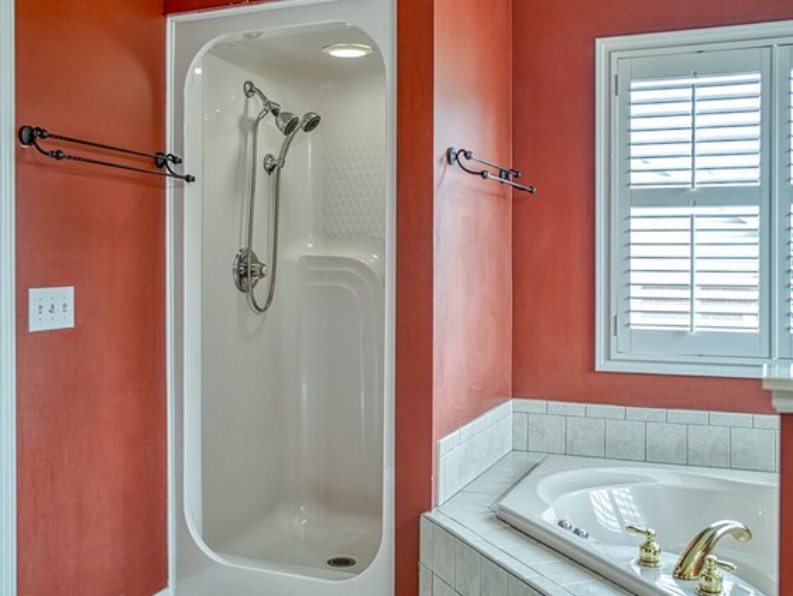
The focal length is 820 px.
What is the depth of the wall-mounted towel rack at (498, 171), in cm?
277.1
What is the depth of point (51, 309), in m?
2.234
